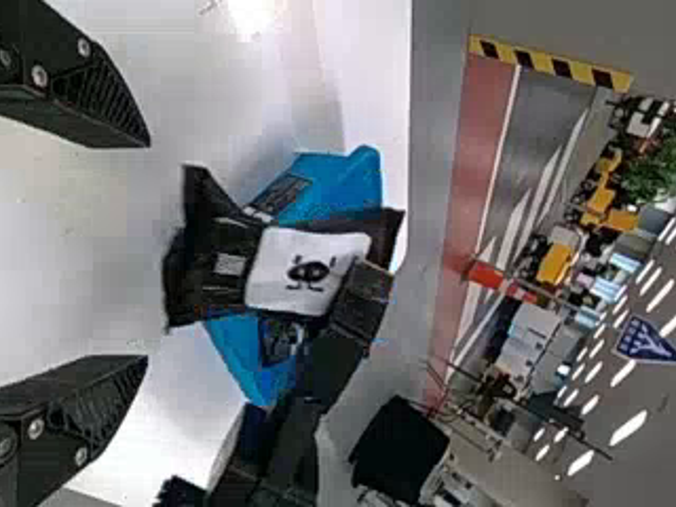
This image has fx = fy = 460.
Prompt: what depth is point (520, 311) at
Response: Depth: 278.2 in.

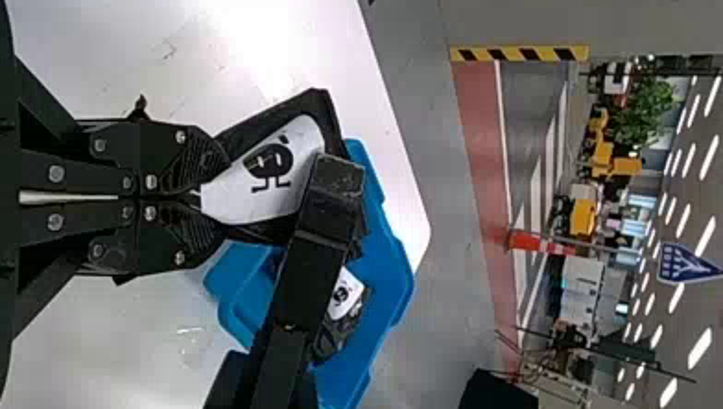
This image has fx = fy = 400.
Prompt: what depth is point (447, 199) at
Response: Depth: 116.3 in.

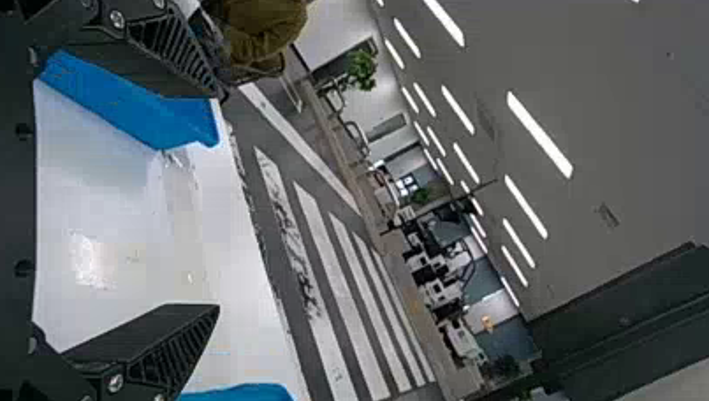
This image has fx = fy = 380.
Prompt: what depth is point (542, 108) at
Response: Depth: 158.1 in.

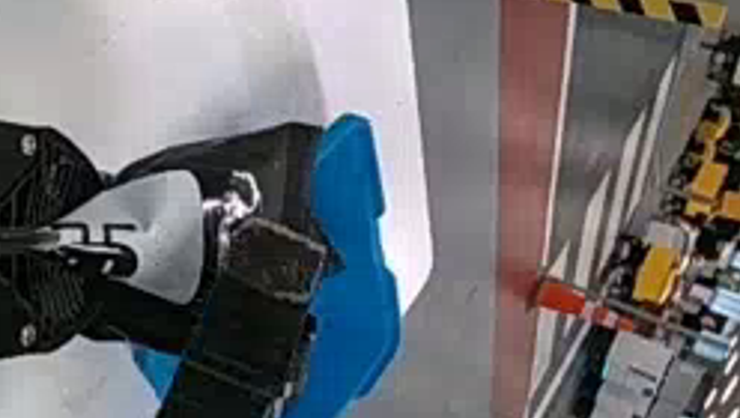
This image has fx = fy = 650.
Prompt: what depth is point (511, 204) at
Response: Depth: 146.2 in.

